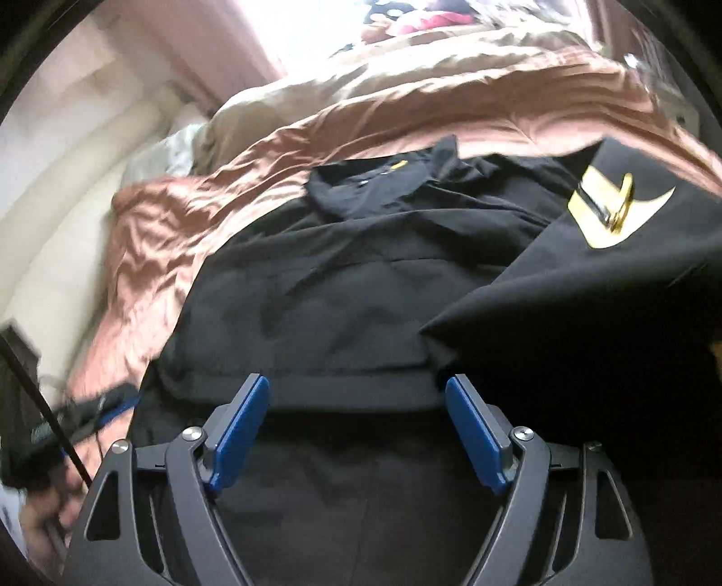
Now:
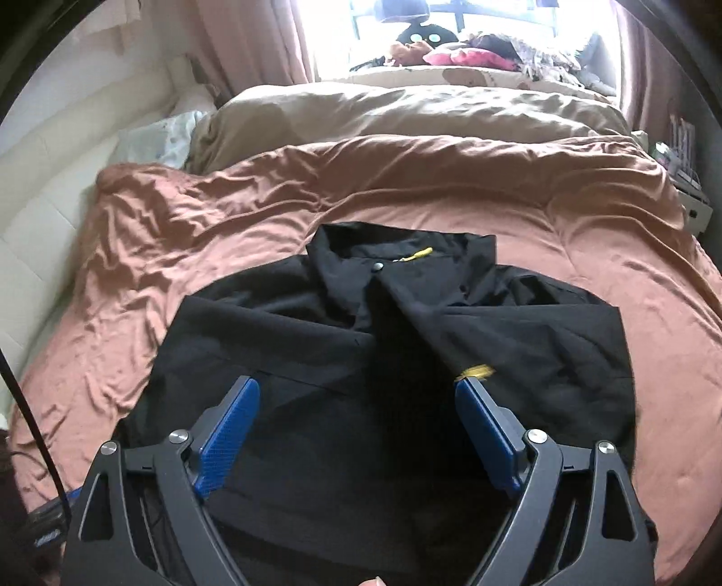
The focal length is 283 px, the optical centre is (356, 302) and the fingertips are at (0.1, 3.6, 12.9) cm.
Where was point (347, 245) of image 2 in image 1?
[337, 179]
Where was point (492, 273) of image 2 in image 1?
[455, 157]
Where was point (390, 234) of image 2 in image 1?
[372, 163]
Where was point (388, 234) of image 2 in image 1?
[370, 163]
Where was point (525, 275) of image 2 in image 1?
[488, 154]
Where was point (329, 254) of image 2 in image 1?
[321, 184]
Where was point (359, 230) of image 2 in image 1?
[345, 165]
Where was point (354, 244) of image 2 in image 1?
[343, 177]
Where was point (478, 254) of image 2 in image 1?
[441, 149]
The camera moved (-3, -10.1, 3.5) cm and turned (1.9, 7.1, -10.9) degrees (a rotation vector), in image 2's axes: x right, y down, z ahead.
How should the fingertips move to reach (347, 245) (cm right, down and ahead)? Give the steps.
Same point in image 1: (337, 179)
Lens distortion: too large to triangulate
Estimated depth ~ 36.0 cm
Right of the camera = (x - centre x) * depth / focal length = (347 - 356) * 36.0 / 283 = -1.1 cm
Down from the camera = (y - centre y) * depth / focal length = (245 - 302) * 36.0 / 283 = -7.3 cm
Offset = (right, down, depth) - fingertips = (-1.1, -7.3, 36.0) - (0.1, 3.6, 12.9) = (-1.2, -10.9, 23.1) cm
Between the fingers? no
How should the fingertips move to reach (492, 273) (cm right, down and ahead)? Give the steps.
Same point in image 1: (455, 157)
Lens distortion: too large to triangulate
Estimated depth ~ 27.5 cm
Right of the camera ~ 14.5 cm
Down from the camera ~ -3.1 cm
Offset = (right, down, depth) - fingertips = (14.5, -3.1, 27.5) - (0.1, 3.6, 12.9) = (14.4, -6.7, 14.6) cm
Between the fingers? no
